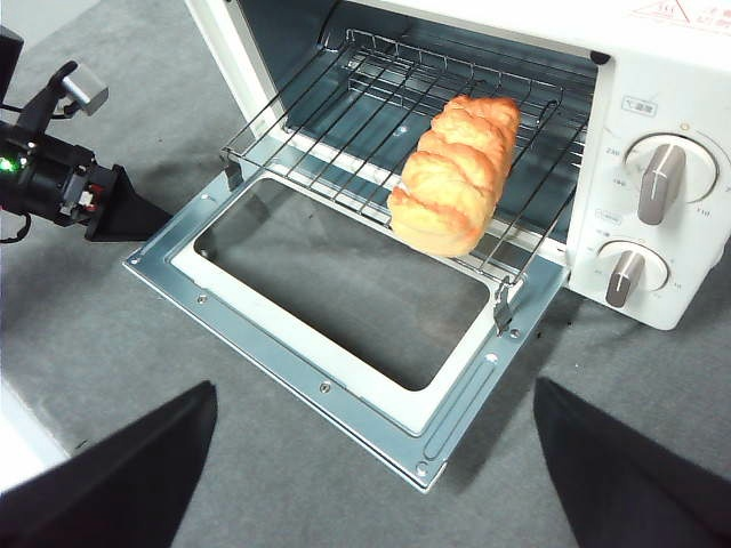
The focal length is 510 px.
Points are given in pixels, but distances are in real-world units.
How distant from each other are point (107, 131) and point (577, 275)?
534mm

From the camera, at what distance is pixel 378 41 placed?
0.47 meters

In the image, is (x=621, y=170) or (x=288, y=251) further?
(x=288, y=251)

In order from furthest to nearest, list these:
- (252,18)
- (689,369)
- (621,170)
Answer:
(252,18) > (689,369) > (621,170)

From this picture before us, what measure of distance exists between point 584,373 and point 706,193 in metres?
0.16

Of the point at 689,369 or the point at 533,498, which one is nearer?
the point at 533,498

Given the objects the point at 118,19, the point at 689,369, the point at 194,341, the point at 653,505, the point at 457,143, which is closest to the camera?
the point at 653,505

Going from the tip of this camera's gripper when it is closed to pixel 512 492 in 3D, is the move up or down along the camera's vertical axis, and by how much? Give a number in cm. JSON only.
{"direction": "down", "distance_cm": 10.2}

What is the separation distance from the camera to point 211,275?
1.293 feet

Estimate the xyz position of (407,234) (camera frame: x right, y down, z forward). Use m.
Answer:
(0.019, -0.022, 0.298)

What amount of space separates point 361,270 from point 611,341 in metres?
0.19

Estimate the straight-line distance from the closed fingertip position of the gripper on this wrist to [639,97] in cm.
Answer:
16.6

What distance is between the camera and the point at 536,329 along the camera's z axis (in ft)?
1.19

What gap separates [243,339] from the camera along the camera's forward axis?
0.35 meters

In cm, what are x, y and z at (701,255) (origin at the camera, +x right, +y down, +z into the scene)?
(15.7, -0.8, 24.8)

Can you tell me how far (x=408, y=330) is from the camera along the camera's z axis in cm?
38.1

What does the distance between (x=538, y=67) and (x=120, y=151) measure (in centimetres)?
43.9

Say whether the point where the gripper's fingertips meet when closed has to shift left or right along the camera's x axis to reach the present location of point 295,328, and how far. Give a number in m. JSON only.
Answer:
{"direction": "left", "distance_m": 0.056}

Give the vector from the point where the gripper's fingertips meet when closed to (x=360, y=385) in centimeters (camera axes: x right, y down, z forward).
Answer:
(-1.0, 4.2, 20.2)

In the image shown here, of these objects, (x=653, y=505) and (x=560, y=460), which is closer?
(x=653, y=505)

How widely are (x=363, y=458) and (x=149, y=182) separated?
0.37 m

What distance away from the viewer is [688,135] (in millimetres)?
204

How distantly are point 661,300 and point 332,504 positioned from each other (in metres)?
0.23

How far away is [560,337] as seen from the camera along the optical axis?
0.36 meters

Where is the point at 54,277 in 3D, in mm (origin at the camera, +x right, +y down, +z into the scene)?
(-296, 5, 478)

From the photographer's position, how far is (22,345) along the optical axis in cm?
44.1

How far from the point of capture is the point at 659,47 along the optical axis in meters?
0.19
